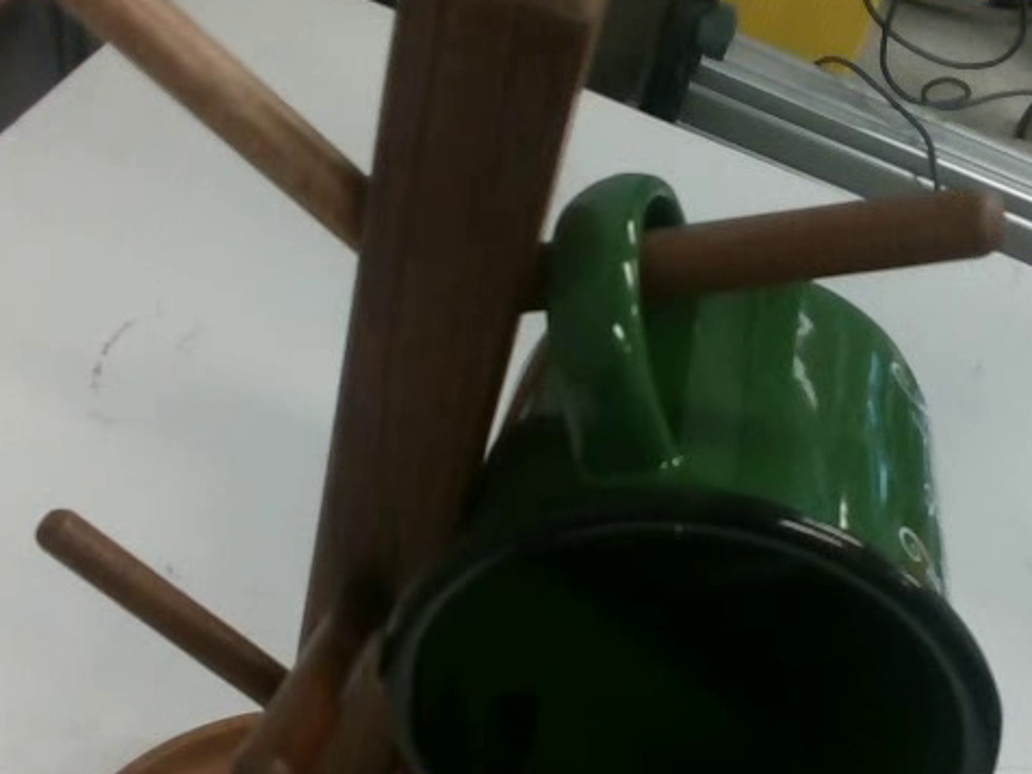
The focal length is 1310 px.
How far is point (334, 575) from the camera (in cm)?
22.2
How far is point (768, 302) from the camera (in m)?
0.206
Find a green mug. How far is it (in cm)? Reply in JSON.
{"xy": [688, 649], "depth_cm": 23.1}
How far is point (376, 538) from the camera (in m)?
0.214
